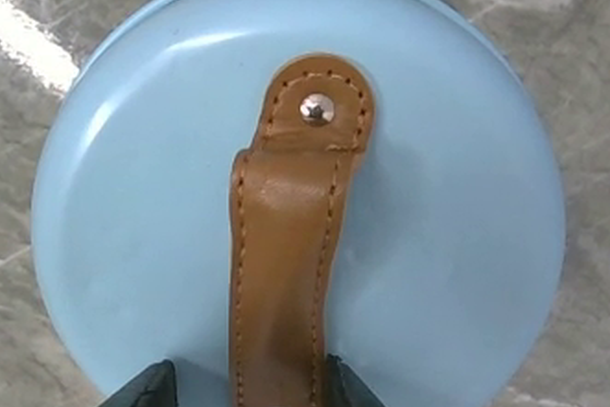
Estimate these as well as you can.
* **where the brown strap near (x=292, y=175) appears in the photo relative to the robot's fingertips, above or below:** above
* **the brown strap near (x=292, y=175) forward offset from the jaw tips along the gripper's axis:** 0.5 cm
